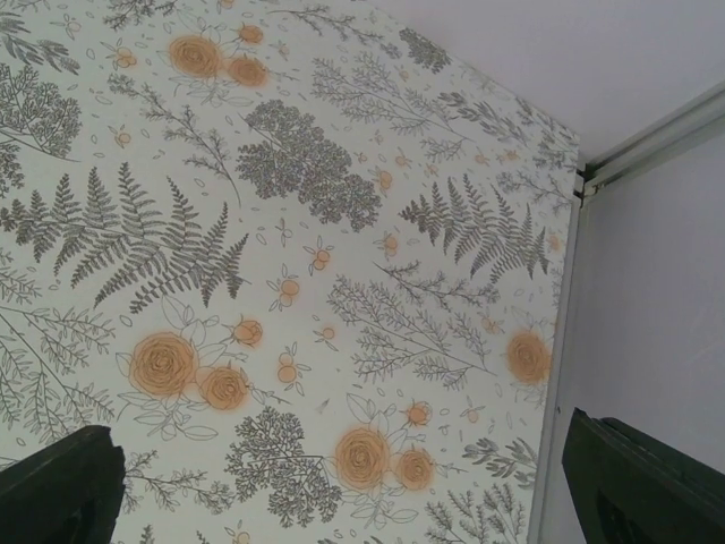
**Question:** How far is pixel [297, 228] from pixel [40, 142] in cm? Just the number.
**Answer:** 17.9

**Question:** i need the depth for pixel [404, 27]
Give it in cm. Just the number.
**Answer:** 48.2

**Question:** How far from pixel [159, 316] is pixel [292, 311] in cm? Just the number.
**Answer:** 9.0

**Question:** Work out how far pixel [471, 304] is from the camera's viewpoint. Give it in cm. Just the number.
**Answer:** 41.1

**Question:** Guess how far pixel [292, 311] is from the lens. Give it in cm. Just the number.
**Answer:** 34.5

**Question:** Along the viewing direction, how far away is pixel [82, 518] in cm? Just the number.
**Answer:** 8.2

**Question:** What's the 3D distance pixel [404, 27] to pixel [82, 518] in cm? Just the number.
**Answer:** 49.9

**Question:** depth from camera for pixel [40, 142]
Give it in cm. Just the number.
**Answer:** 30.8

